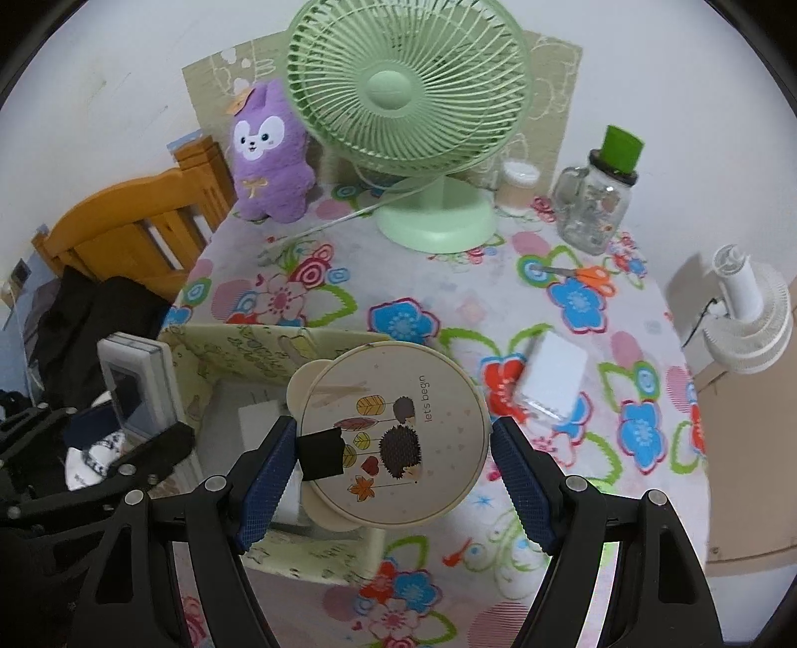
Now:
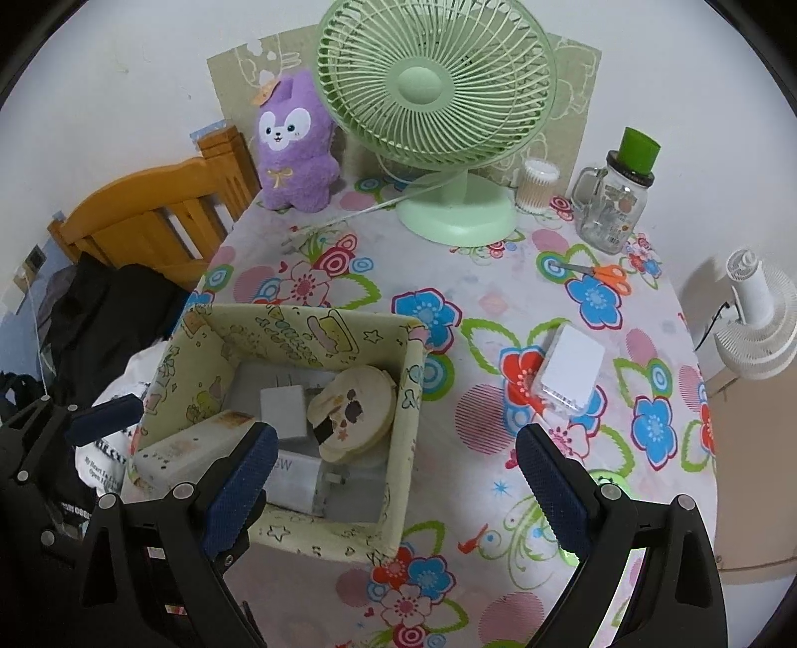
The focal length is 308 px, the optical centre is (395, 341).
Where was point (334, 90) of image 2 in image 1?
[304, 98]
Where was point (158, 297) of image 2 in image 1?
[141, 310]
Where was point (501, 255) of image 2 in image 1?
[480, 261]
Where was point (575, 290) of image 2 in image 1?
[557, 294]
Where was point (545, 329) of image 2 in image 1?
[526, 336]
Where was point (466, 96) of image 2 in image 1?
[439, 100]
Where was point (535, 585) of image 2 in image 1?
[522, 595]
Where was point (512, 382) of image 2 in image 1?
[493, 392]
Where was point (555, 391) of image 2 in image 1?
[537, 400]
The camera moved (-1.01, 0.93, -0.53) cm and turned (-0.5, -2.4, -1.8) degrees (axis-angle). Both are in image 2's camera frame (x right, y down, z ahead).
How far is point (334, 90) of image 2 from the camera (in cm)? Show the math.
Match in image 1: (304, 98)
Lens distortion: too large to triangulate
Depth by eye ≈ 21.0 cm
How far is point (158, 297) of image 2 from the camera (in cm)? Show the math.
Match in image 1: (141, 310)
Lens distortion: too large to triangulate
Depth by eye ≈ 66.0 cm
